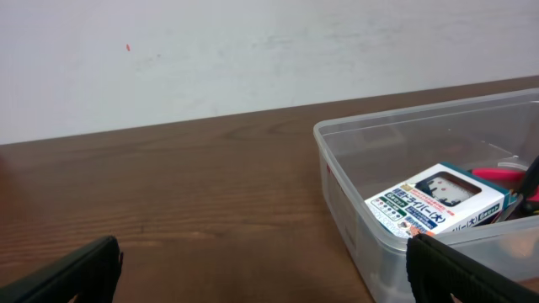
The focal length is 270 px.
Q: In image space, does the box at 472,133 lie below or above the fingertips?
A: Above
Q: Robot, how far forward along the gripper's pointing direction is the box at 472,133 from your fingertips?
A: Around 0.270 m
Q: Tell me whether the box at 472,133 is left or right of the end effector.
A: Right
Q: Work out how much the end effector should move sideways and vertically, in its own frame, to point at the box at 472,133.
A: Right by 0.272 m / down by 0.066 m
